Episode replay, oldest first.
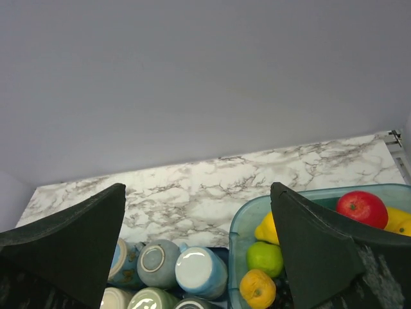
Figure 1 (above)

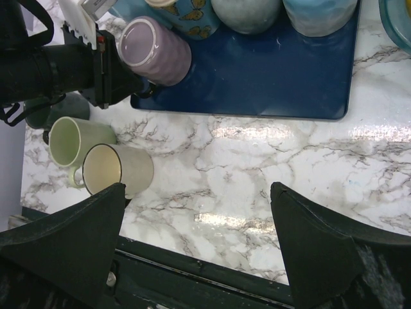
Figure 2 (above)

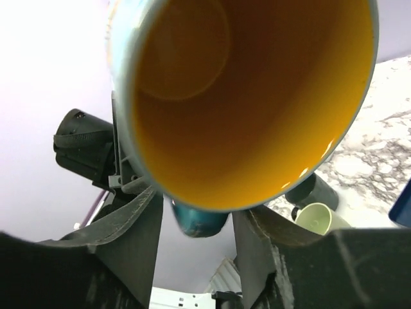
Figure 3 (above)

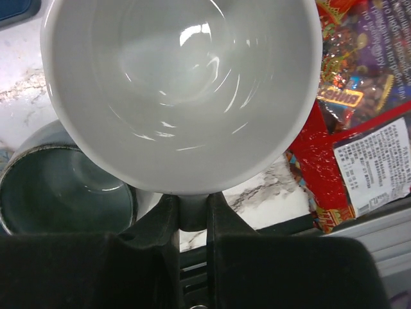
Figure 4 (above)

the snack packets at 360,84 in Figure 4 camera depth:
201 millimetres
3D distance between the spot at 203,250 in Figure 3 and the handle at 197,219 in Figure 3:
718 millimetres
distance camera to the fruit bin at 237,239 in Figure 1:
492 millimetres
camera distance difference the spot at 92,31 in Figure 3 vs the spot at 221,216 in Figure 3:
538 millimetres
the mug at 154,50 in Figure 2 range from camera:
360 millimetres
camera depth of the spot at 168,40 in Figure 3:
139 millimetres
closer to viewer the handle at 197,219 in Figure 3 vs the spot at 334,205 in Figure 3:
The handle at 197,219 in Figure 3
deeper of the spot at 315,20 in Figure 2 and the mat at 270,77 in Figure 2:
The mat at 270,77 in Figure 2
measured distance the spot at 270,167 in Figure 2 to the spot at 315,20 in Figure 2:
196 millimetres
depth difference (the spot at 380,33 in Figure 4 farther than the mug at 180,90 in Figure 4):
52 millimetres
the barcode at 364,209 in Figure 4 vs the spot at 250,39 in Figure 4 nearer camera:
The spot at 250,39 in Figure 4
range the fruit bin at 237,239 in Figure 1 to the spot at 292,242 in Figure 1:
404 millimetres
